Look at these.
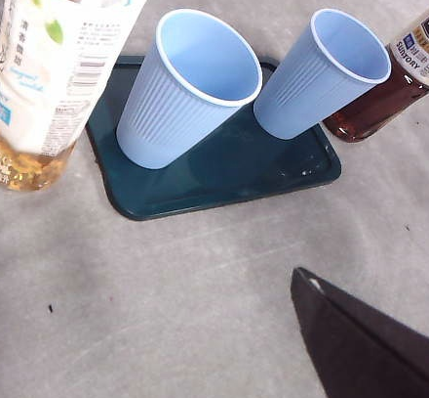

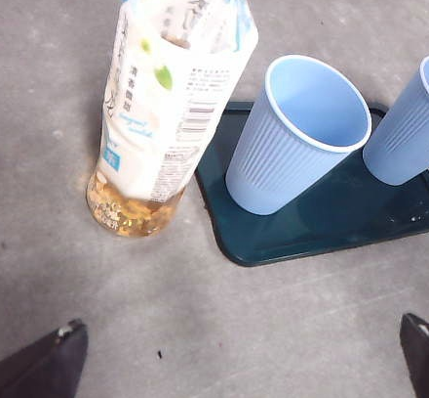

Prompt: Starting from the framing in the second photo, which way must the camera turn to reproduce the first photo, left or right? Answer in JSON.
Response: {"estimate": "right"}

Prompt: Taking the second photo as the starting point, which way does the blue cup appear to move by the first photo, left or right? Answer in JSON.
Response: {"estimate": "left"}

